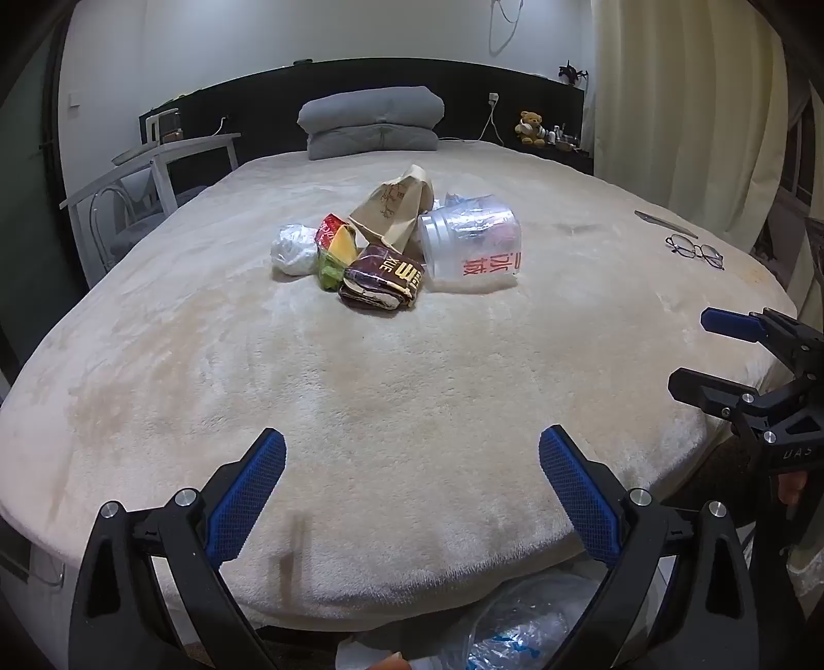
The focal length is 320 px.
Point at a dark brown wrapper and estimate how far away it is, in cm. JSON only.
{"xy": [381, 279], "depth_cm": 22.9}
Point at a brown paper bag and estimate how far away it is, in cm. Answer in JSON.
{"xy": [394, 209], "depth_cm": 29.1}
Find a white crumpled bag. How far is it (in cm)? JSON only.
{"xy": [295, 249], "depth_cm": 26.4}
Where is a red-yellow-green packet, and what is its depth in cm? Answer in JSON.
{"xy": [338, 248], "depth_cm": 25.1}
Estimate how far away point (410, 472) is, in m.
0.16
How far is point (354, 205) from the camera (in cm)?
44.9
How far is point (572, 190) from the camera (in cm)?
63.3
